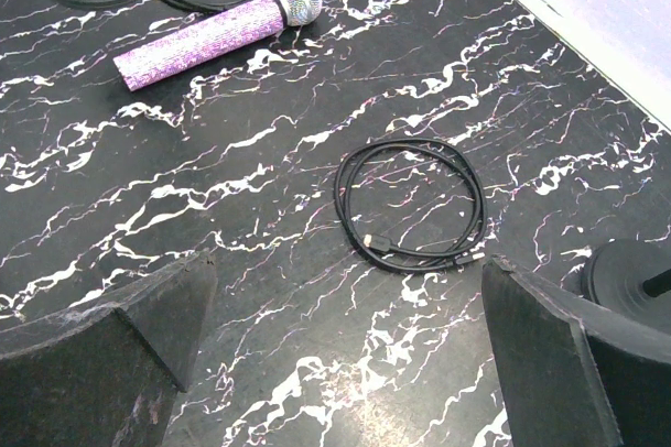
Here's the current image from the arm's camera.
Which side of centre would the purple glitter microphone appear on in a copy of this photo wrongly mirrored left-to-right once, right or left? -> right
If the photo were mistakenly rotated 180 degrees and then flipped left-to-right, which side of centre would the purple glitter microphone be on, left or right? -> left
